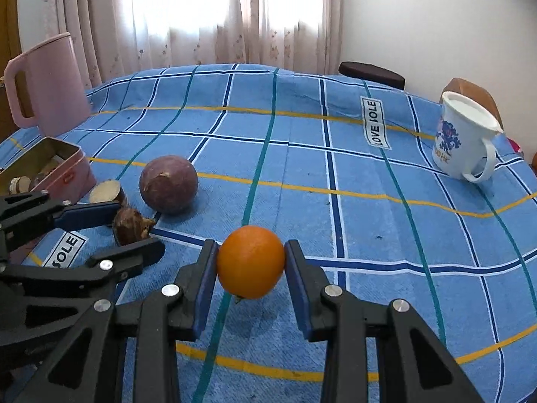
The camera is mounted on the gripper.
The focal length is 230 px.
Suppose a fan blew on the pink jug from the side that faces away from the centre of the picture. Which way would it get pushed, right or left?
Right.
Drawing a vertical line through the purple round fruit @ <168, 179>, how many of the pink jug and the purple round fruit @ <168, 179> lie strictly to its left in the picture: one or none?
One.
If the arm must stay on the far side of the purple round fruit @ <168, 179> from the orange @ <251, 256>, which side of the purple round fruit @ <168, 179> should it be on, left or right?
Left.
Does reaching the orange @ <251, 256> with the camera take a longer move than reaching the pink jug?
No.
